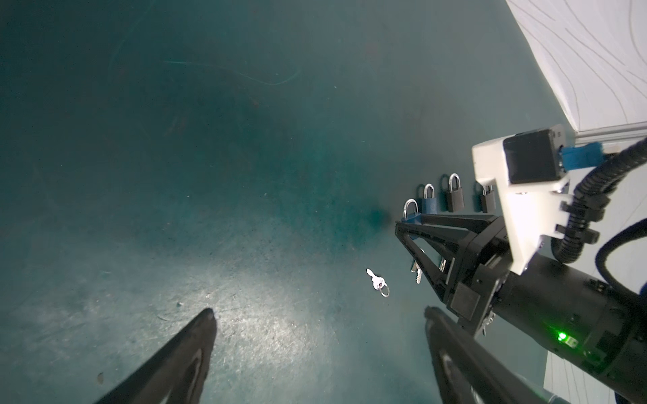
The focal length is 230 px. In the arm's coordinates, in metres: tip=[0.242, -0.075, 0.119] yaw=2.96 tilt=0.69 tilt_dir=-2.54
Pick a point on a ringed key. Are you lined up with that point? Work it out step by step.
Ringed key: pixel (376, 281)
Spot straight below the gripper: (249, 258)
Gap right in the image ~ 0.145 m
Gap up in the image ~ -0.046 m
Image right, in the arm's axes = (cos(yaw), sin(yaw)) = (cos(2.96), sin(2.96)) = (-0.984, 0.181)
Image up, in the arm's axes = (-sin(yaw), cos(yaw)) = (-0.181, -0.984)
Move = gap right * image right + gap up * image up = 0.145 * (-0.984, 0.181) + (-0.046) * (-0.181, -0.984) = (-0.134, 0.072) m
New position = tip + move = (0.242, -0.075) + (-0.134, 0.072) = (0.108, -0.003) m
Length of the move = sqrt((-0.134)**2 + 0.072**2) = 0.152 m
Lined up (within 0.02 m)? 0.152 >= 0.02, so no
